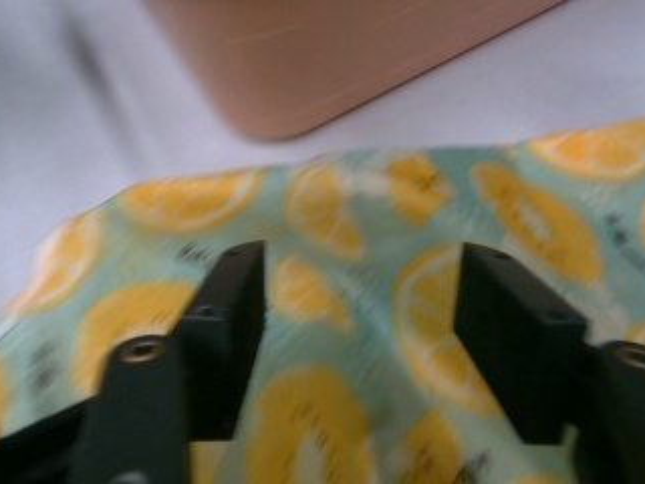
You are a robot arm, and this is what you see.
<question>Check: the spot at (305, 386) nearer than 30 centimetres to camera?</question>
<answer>Yes.</answer>
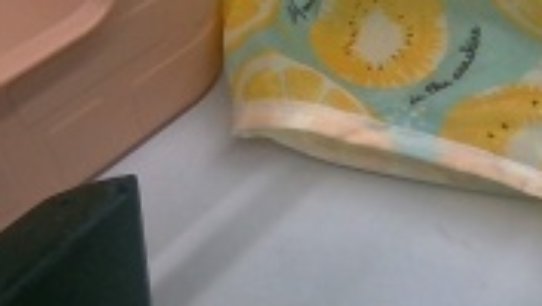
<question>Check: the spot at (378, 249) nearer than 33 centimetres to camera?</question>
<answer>Yes.</answer>
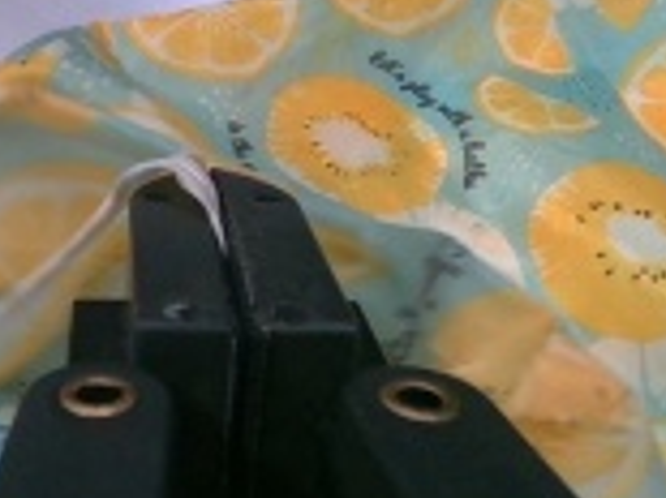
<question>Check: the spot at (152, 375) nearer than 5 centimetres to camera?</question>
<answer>No.</answer>
